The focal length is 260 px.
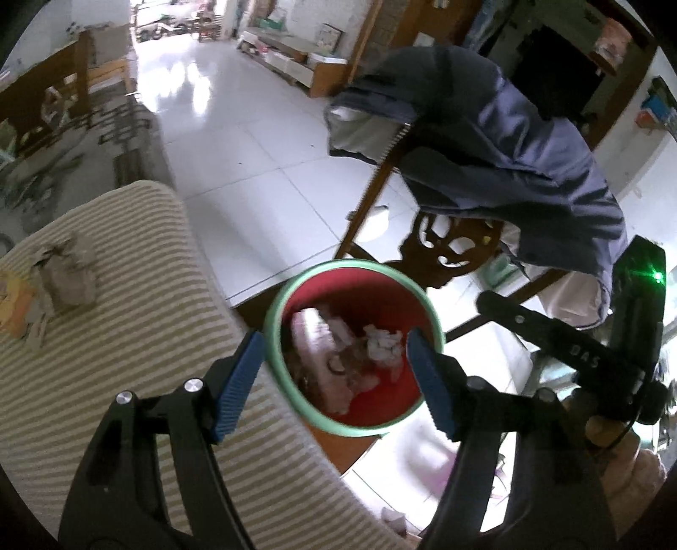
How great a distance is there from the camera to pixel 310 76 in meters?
1.889

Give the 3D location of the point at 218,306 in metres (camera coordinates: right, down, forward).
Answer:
(-0.108, 0.038, 0.219)

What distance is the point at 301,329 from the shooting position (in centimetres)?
36.3

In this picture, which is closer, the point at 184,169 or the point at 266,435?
the point at 266,435

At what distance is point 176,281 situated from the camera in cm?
20.9

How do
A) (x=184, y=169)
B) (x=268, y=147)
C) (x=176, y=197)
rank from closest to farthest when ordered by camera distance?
(x=176, y=197), (x=184, y=169), (x=268, y=147)

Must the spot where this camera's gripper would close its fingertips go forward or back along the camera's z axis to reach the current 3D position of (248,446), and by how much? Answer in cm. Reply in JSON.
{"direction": "forward", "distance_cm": 2.8}

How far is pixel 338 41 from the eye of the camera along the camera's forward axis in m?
1.843

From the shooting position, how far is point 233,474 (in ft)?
0.466

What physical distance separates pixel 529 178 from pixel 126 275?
50.4 cm

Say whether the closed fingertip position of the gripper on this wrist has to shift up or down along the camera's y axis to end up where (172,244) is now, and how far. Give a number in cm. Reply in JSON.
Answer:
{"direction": "up", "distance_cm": 5.6}

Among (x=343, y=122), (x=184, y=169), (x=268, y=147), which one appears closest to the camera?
(x=343, y=122)

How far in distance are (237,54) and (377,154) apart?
354.0 centimetres

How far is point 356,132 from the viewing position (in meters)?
0.504

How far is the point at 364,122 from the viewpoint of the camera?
0.473m

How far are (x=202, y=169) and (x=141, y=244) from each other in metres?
1.291

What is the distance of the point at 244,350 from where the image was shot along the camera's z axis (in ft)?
0.317

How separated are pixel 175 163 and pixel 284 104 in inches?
43.22

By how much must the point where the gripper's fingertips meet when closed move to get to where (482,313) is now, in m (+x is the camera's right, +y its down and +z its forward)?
(0.101, -0.001, 0.027)

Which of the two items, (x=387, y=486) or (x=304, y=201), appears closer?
(x=387, y=486)

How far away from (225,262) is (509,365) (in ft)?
5.155

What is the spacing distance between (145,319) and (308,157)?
5.026 feet

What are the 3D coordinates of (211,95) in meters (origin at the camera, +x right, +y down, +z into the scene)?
(-1.089, -1.469, 1.712)

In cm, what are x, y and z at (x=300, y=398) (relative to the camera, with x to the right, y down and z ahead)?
(-3.8, 14.0, 24.6)

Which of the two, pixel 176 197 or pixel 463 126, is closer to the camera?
pixel 176 197

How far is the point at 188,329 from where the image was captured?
0.192 metres

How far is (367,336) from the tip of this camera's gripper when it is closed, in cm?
34.9
